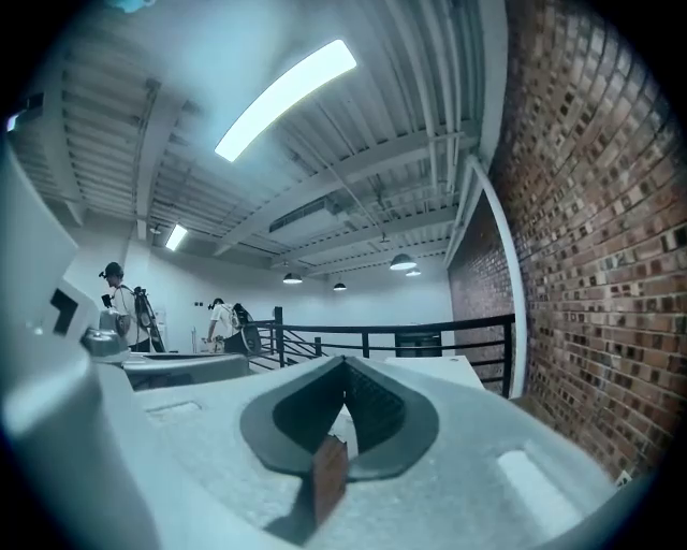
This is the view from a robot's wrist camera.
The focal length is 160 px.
1. Please tell me the depth of point <247, 247> as seen from the camera.
13.9 ft or so.
2. If I'm looking through this camera, how far away is point <213, 250>?
About 11.9 ft.
3. Point <391, 307> and point <413, 164>: which is further from the camera?
My answer is point <391, 307>.
4. In this picture, how far from the camera is point <213, 322>?
I'd estimate 6.7 ft.
5. Estimate depth: point <390, 225>.
Point <390, 225> sits about 11.3 ft away.
6. Depth reading at point <404, 216>?
10.8 ft from the camera.
